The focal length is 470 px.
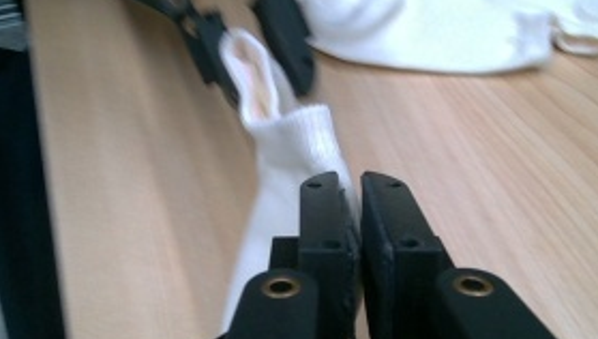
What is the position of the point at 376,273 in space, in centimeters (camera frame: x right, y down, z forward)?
(1.4, 1.8, 8.1)

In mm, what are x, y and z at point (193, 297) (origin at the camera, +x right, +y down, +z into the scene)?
(-37, 45, 166)

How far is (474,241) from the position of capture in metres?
0.178

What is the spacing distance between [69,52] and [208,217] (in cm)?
11.9

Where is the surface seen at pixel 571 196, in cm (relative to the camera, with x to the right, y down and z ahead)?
(11.4, 1.1, 19.0)

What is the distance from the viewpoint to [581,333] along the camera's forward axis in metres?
0.159

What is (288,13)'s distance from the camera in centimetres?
16.7

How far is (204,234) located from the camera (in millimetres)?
179

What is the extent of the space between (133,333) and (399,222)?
4.62 inches

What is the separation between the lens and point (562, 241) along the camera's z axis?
179 mm

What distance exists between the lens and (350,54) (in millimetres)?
230

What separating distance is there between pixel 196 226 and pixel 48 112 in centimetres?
9.1

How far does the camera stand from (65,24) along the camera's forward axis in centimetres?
24.2

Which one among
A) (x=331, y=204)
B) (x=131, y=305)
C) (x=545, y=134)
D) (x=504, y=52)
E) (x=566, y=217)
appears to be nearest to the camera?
(x=331, y=204)

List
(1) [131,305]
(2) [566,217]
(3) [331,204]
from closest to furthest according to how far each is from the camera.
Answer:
(3) [331,204]
(1) [131,305]
(2) [566,217]

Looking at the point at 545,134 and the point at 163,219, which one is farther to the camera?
the point at 545,134

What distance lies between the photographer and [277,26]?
16.6cm

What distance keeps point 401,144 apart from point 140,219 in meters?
0.113

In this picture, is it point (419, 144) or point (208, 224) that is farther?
point (419, 144)

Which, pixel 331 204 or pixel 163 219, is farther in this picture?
pixel 163 219

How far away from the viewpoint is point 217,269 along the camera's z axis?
6.76 inches

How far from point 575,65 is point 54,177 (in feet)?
0.820

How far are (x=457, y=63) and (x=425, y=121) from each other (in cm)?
4.2
